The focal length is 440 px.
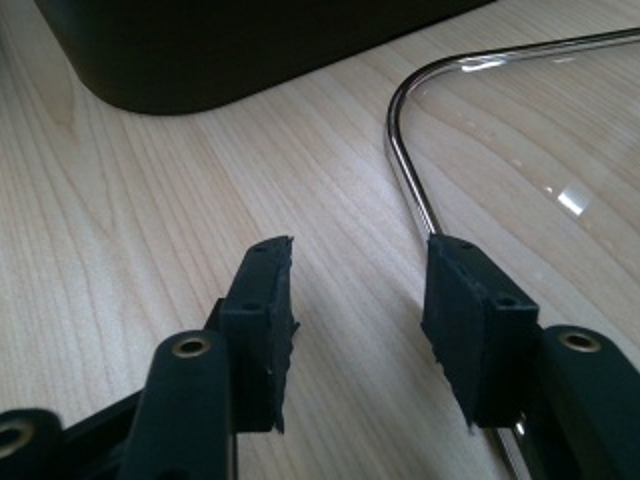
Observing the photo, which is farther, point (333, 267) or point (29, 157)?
point (29, 157)

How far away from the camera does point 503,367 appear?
0.066 meters

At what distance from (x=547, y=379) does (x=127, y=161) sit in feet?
0.431

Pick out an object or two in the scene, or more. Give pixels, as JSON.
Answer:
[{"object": "glass lid", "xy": [601, 171]}]

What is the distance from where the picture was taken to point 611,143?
0.458ft

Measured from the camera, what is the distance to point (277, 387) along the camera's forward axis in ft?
0.228

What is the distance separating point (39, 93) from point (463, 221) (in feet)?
0.514

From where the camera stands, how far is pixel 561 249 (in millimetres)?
119

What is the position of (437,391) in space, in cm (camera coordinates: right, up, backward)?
(2.7, -3.5, -10.0)

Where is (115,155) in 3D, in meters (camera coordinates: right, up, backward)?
(-0.067, 0.028, -0.142)

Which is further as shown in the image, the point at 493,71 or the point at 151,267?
the point at 493,71

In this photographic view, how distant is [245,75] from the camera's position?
5.78 inches

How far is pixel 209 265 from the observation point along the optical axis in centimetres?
11.9

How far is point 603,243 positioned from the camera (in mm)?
119

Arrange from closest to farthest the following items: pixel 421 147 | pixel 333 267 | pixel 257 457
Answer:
1. pixel 257 457
2. pixel 333 267
3. pixel 421 147

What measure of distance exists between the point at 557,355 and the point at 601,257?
0.238 ft

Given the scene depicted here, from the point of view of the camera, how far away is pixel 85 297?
0.378 ft
